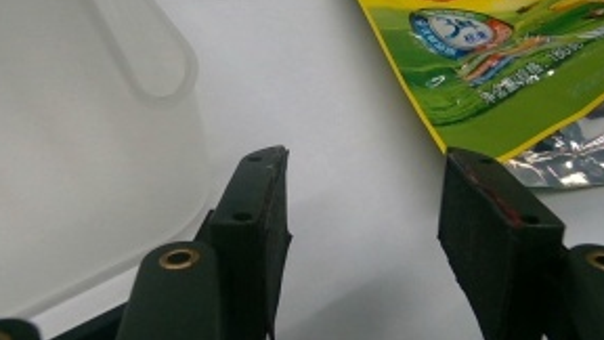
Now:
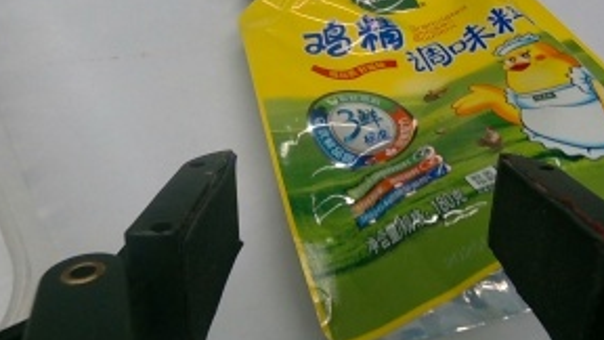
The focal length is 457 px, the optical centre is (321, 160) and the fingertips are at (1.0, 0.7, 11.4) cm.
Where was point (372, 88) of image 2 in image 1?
[465, 7]
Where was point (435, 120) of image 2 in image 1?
[532, 19]
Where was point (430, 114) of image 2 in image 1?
[526, 18]
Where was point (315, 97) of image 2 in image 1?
[414, 9]
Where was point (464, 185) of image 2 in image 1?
[578, 39]
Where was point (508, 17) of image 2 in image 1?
out of view
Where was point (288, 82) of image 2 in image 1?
out of view
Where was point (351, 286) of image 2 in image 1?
[471, 131]
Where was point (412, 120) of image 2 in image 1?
[507, 26]
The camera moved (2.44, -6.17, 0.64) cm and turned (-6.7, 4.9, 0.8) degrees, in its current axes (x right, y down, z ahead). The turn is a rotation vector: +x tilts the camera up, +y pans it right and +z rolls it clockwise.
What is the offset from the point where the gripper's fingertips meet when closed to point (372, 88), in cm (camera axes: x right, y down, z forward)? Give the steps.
Match in image 1: (465, 7)
Lens distortion: small
With the camera's turn undone = (465, 7) rotated by (6.7, -4.9, -0.8) degrees = (426, -53)
Parallax in y = -53 - 88 = -141 px
Pixels from centre = -53 - 160 = -213 px
Depth = (focal length · move down - pixels from centre · move ahead) / parallax = (457 · (-6.17) - (-213) · 0.64) / (-141) = (-2819.69 - (-136.32)) / (-141) = -2683.37 / (-141) = 19.0 cm
Right of the camera = (x - centre x) · depth / focal length = (372 - 321) · 19.0 / 457 = 2.1 cm
Down from the camera = (y - centre y) · depth / focal length = (88 - 160) · 19.0 / 457 = -3.0 cm
From the fingertips = (right, down, depth) - fingertips = (2.1, -3.0, 19.0) - (1.0, 0.7, 11.4) = (1.1, -3.7, 7.6) cm
Between the fingers? no
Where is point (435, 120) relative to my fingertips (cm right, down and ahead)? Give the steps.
Match in image 1: (532, 19)
Lens distortion: small
With the camera's turn undone = (532, 19) rotated by (6.7, -4.9, -0.8) degrees = (492, -39)
Parallax in y = -39 - 120 = -159 px
Pixels from centre = -39 - 160 = -199 px
Depth = (focal length · move down - pixels from centre · move ahead) / parallax = (457 · (-6.17) - (-199) · 0.64) / (-159) = (-2819.69 - (-127.36)) / (-159) = -2692.33 / (-159) = 16.9 cm
Right of the camera = (x - centre x) · depth / focal length = (435 - 321) · 16.9 / 457 = 4.2 cm
Down from the camera = (y - centre y) · depth / focal length = (120 - 160) · 16.9 / 457 = -1.5 cm
From the fingertips = (right, down, depth) - fingertips = (4.2, -1.5, 16.9) - (1.0, 0.7, 11.4) = (3.2, -2.2, 5.5) cm
Between the fingers? no
